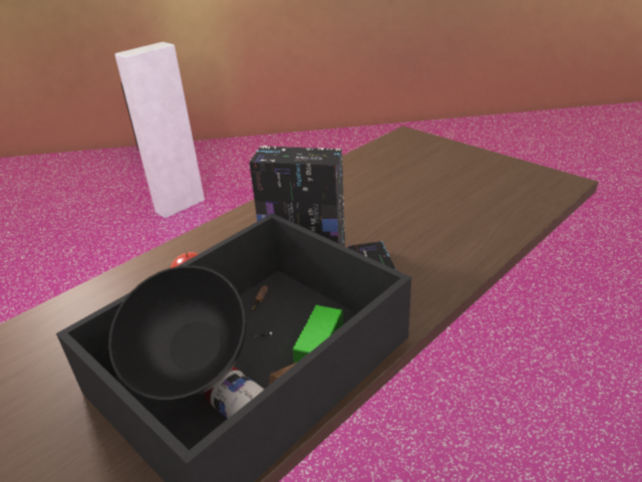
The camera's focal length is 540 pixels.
Q: depth of the box at <301, 188>
Use metres. Round it. Answer in JSON.
A: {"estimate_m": 0.93}
Q: State how much farther from the camera the block at <317, 330> is than the spot at <328, 340>. Use metres. Round it. Answer in JSON.
A: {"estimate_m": 0.14}
Q: Please determine how far apart the spot at <412, 305> and the block at <317, 330> are. Use metres. Round it. Answer in JSON.
A: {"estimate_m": 0.19}
Q: Quick check: how far is the box at <301, 188> from the bowl at <178, 333> (metres)? Round it. Answer in JSON.
A: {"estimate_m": 0.32}
